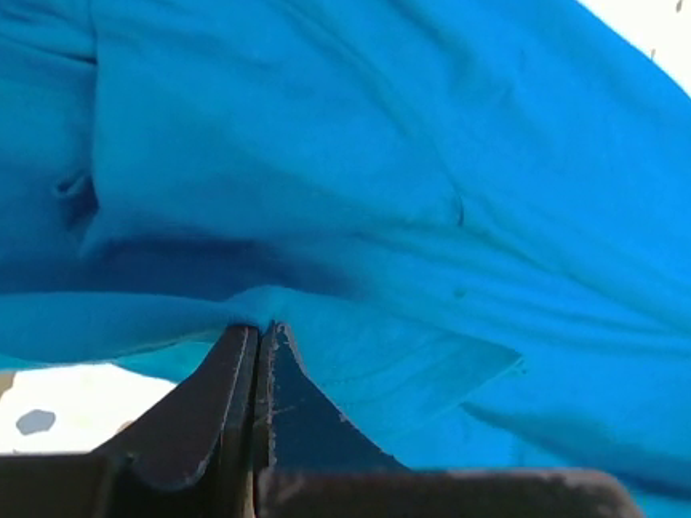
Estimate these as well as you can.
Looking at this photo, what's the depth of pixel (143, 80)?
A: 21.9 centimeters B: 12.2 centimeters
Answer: A
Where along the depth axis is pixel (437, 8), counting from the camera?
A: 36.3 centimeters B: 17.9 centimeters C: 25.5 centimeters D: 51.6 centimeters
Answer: C
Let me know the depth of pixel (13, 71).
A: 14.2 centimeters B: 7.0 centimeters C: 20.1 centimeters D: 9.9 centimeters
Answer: C
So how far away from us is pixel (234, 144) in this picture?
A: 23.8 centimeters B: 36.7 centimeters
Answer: A
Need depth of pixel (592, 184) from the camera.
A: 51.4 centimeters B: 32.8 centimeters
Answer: B
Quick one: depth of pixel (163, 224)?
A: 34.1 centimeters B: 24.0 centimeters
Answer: B
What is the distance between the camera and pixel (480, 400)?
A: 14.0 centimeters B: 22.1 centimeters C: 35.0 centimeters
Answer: C
